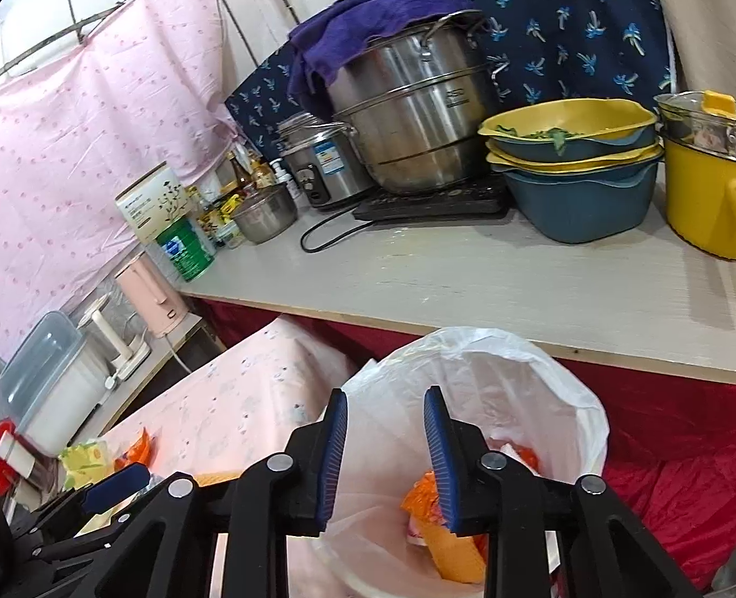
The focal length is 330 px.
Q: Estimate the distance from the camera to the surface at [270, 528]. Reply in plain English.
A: The estimated depth of the surface at [270, 528] from the camera is 2.1 inches.
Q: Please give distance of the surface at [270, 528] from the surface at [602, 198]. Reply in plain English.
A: The distance from the surface at [270, 528] to the surface at [602, 198] is 14.8 inches.
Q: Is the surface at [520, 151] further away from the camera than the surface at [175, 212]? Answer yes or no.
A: No
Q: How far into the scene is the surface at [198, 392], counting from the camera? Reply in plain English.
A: From the lens, the surface at [198, 392] is about 19.1 inches away.
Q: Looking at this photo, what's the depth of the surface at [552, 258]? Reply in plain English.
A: The surface at [552, 258] is at a depth of 13.3 inches.
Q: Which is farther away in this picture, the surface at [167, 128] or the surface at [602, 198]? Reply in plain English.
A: Of the surface at [167, 128] and the surface at [602, 198], the camera is farther from the surface at [167, 128].
